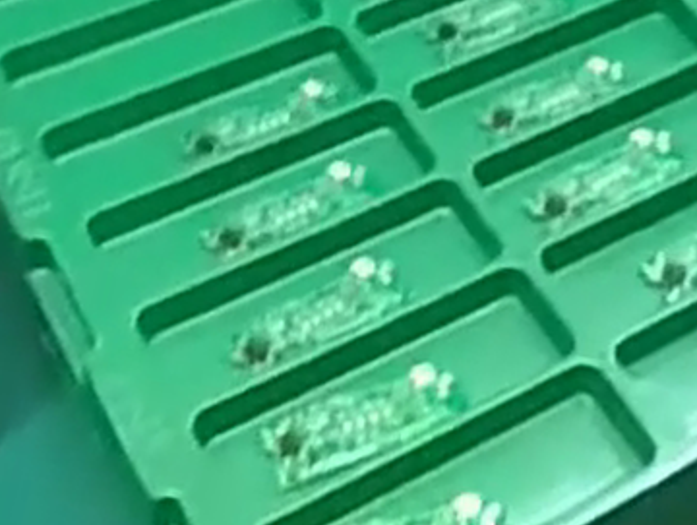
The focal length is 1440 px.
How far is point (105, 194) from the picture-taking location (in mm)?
481

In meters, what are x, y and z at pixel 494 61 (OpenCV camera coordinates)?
(0.052, -0.072, 0.514)

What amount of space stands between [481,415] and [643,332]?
0.186 ft

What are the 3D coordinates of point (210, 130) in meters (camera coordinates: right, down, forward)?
(-0.047, -0.045, 0.502)

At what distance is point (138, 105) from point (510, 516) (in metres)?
0.198

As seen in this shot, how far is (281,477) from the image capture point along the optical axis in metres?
0.424

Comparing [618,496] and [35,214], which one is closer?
[618,496]

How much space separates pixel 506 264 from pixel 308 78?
0.381 ft

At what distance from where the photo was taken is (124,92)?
1.673 feet

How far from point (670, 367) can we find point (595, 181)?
0.250ft

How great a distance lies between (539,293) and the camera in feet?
1.461

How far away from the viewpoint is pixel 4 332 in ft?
1.712

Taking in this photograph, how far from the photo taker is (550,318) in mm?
440

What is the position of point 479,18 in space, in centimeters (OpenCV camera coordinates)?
(4.8, -9.1, 53.1)

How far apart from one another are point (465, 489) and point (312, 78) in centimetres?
17.3

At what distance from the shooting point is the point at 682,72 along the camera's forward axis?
0.507 meters

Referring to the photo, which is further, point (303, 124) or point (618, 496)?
point (303, 124)

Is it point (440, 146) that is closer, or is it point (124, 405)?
point (124, 405)

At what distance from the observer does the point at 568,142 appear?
0.492 m

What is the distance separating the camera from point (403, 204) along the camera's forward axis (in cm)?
47.9

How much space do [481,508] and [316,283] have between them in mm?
95
